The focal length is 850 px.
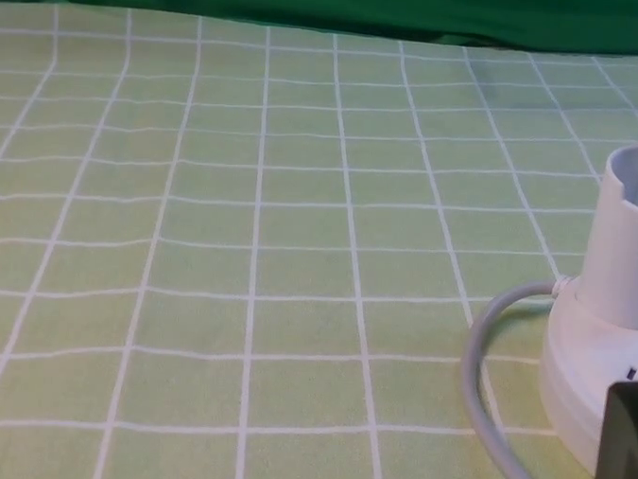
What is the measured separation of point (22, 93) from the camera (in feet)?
1.787

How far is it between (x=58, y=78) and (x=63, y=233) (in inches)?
7.18

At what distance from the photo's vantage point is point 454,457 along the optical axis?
30.7 centimetres

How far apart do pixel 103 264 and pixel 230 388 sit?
0.337 ft

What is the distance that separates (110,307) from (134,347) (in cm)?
3.0

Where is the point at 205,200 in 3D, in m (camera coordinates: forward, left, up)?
(0.446, 0.059, 0.020)

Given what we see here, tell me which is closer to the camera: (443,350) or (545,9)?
(443,350)

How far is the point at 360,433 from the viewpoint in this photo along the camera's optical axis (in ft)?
1.039

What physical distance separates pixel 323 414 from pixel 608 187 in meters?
0.135

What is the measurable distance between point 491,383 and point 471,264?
0.081m

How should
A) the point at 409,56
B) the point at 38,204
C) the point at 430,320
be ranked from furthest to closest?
the point at 409,56, the point at 38,204, the point at 430,320

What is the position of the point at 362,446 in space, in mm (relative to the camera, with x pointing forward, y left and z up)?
(312, -16, -75)

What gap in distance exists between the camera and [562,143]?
50.5cm

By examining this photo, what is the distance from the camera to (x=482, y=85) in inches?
22.33

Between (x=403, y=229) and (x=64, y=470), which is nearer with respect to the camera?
(x=64, y=470)

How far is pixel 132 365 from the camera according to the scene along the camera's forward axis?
1.132ft

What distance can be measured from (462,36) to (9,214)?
1.154ft

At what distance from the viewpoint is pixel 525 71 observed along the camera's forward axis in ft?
1.930

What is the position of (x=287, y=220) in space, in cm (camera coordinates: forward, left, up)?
(43.3, 1.6, 1.0)

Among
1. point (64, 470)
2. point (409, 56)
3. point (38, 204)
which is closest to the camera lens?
point (64, 470)

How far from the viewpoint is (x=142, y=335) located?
0.360 m

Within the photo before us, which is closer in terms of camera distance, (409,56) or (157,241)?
(157,241)

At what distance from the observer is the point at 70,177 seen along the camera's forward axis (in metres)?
0.463
